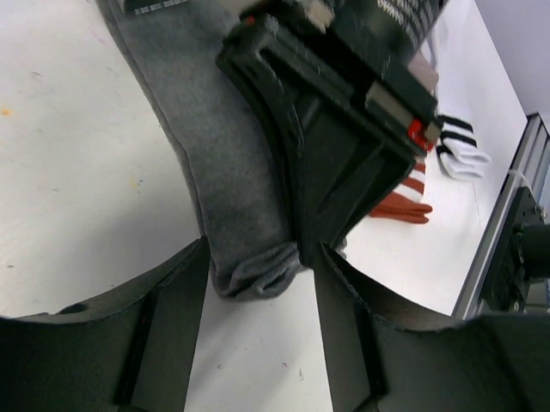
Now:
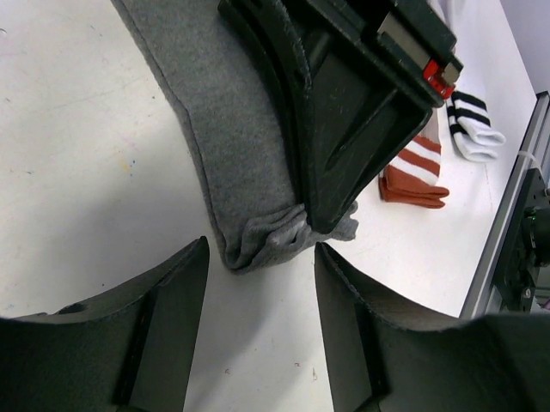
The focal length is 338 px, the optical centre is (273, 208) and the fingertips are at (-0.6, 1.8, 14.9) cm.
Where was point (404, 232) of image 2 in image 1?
[390, 245]
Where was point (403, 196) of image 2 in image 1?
[388, 213]
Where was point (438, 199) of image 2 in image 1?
[422, 215]
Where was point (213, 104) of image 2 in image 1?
[209, 145]
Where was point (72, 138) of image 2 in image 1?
[90, 161]
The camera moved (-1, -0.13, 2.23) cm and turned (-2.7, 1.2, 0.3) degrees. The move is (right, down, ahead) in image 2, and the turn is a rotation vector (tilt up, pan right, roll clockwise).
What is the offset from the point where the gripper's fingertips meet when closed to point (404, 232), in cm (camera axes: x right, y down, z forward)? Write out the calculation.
In image 1: (390, 245)
Lens distortion: small
With the camera's turn undone = (390, 245) rotated by (2.7, -1.2, -0.3) degrees = (382, 228)
Disparity in x = 382 − 404 = -22 px
Pixels from centre = 382 − 273 = 109 px
Depth = (focal length × move right − pixels from centre × move ahead) ÷ disparity = (338 × (-1) − 109 × 2.23) ÷ (-22) = (-338 − 243.07) ÷ (-22) = -581.07 ÷ (-22) = 26.4 cm
Right of the camera = (x − centre x) × depth ÷ focal length = (404 − 273) × 26.4 ÷ 338 = 10.2 cm
Down from the camera = (y − centre y) × depth ÷ focal length = (232 − 208) × 26.4 ÷ 338 = 1.9 cm
Offset = (right, down, depth) − fingertips = (10.2, 1.9, 26.4) − (-0.6, 1.8, 14.9) = (10.8, 0.1, 11.5) cm
Between the fingers? no
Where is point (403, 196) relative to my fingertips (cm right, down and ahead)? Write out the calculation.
In image 1: (388, 213)
Lens distortion: small
With the camera's turn undone = (388, 213) rotated by (2.7, -1.2, -0.3) degrees = (380, 197)
Disparity in x = 380 − 403 = -23 px
Pixels from centre = 380 − 273 = 107 px
Depth = (focal length × move right − pixels from centre × move ahead) ÷ disparity = (338 × (-1) − 107 × 2.23) ÷ (-23) = (-338 − 238.61) ÷ (-23) = -576.61 ÷ (-23) = 25.1 cm
Right of the camera = (x − centre x) × depth ÷ focal length = (403 − 273) × 25.1 ÷ 338 = 9.7 cm
Down from the camera = (y − centre y) × depth ÷ focal length = (196 − 208) × 25.1 ÷ 338 = -0.9 cm
Offset = (right, down, depth) − fingertips = (9.7, -0.9, 25.1) − (-0.6, 1.8, 14.9) = (10.3, -2.7, 10.2) cm
Between the fingers? no
